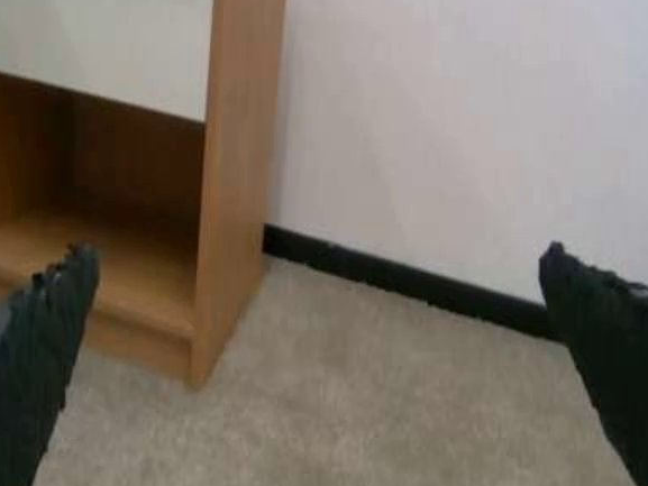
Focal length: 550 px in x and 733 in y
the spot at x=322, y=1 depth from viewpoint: 96.0 centimetres
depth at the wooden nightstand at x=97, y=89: 63.0 centimetres
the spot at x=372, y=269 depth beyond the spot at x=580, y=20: 13.9 centimetres
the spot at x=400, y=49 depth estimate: 95.5 centimetres
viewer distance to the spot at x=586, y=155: 93.9 centimetres
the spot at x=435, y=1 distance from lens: 93.0 centimetres
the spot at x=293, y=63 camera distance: 99.0 centimetres
